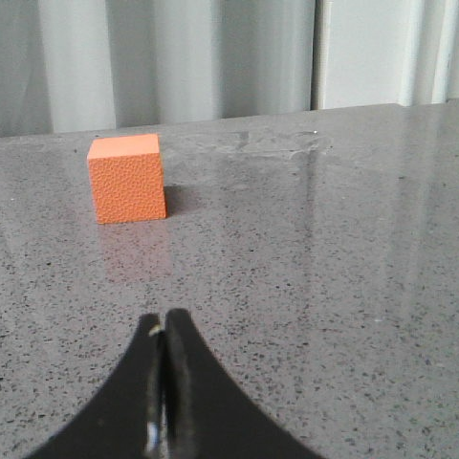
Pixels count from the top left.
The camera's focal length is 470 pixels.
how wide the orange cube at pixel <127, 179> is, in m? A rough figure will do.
It measures about 0.06 meters.
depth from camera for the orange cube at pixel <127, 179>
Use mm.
Close to 387 millimeters.
